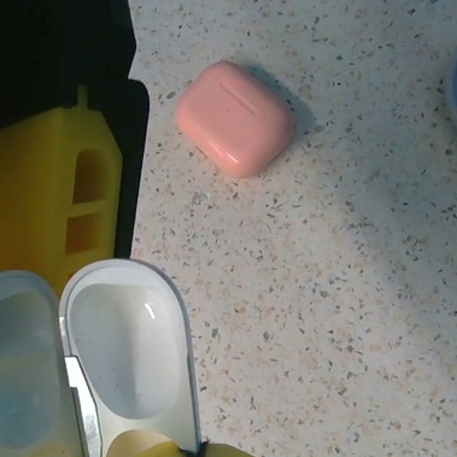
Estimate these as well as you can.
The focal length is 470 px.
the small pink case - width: 5.8 centimeters
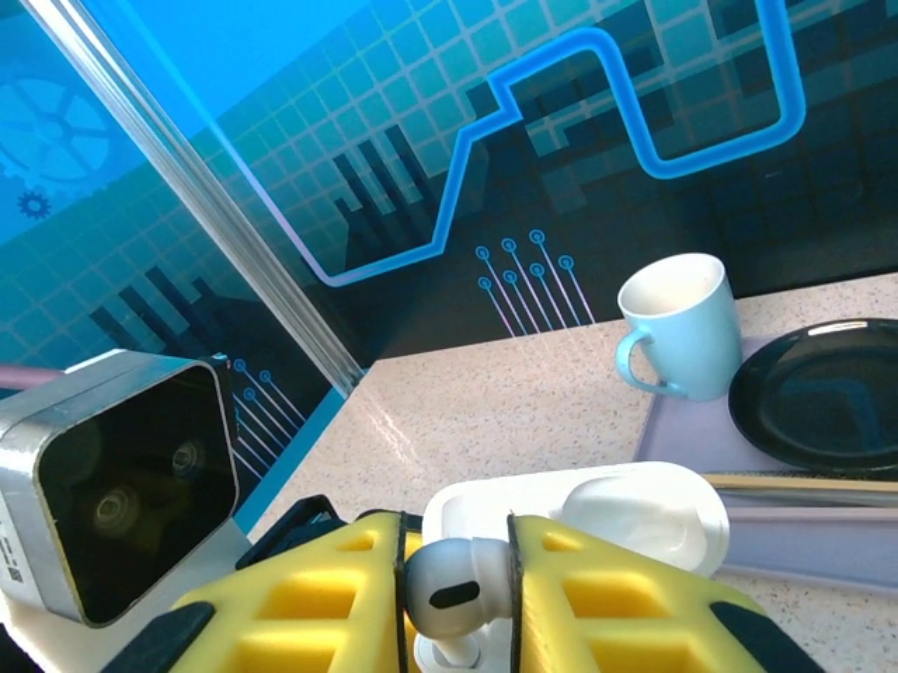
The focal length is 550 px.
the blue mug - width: 8.5 centimeters
